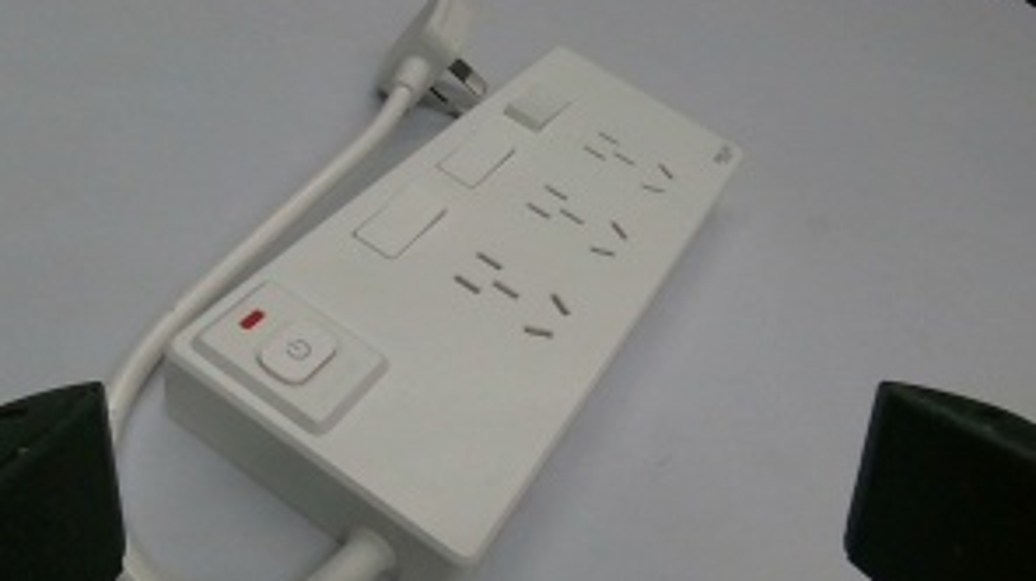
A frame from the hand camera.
Question: Edge to edge, how wide is the power strip at pixel (386, 376)? (Unit: centimeters) Use a full sentence.
Answer: The power strip at pixel (386, 376) is roughly 8.4 centimeters across.

Question: Of the plug at pixel (425, 50) and the power strip at pixel (386, 376), which sits deeper in the scene? Use a full sentence.
Answer: Given the plug at pixel (425, 50) and the power strip at pixel (386, 376), the farther one from the lens is the plug.

